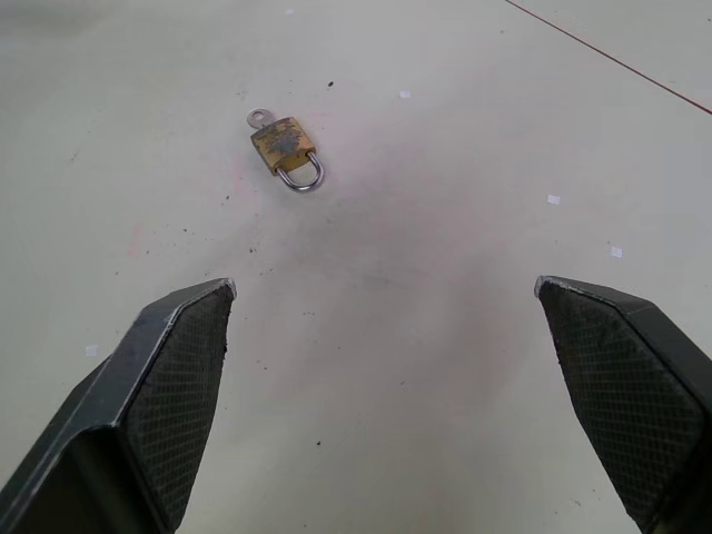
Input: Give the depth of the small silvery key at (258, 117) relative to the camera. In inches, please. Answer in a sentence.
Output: Seen from the camera, the small silvery key at (258, 117) lies at a depth of 8.6 in.
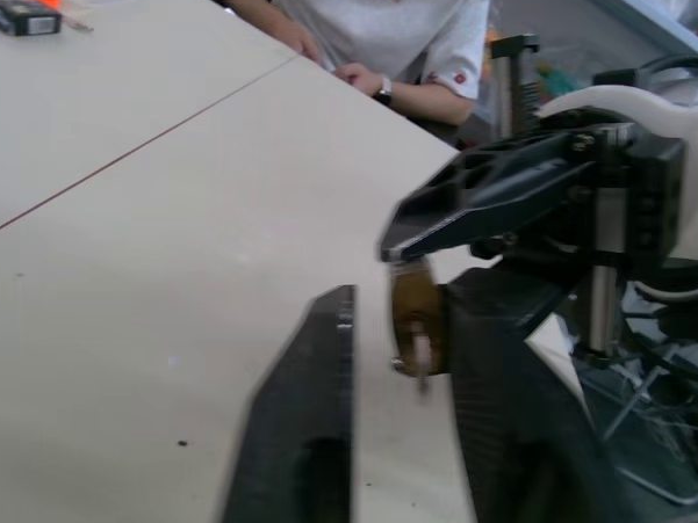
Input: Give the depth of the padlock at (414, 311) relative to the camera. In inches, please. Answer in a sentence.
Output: Seen from the camera, the padlock at (414, 311) lies at a depth of 3.7 in.
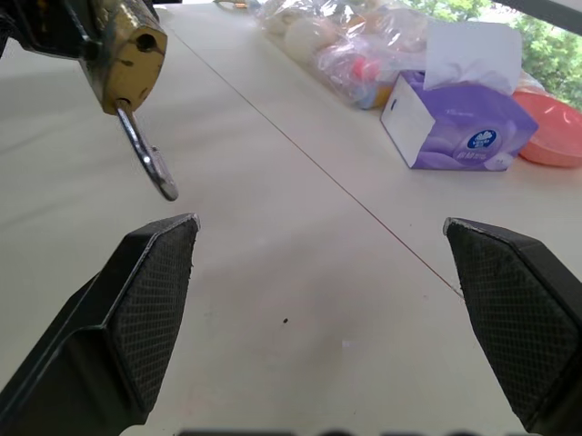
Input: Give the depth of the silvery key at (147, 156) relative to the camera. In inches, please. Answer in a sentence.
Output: Seen from the camera, the silvery key at (147, 156) lies at a depth of 4.2 in.
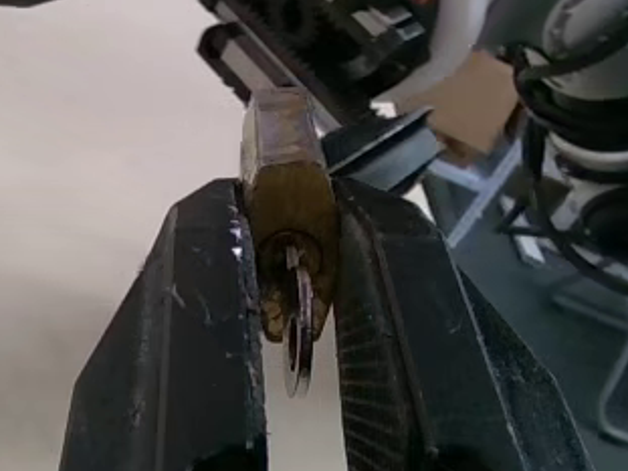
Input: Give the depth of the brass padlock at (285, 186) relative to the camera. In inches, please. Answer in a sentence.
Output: Seen from the camera, the brass padlock at (285, 186) lies at a depth of 3.7 in.
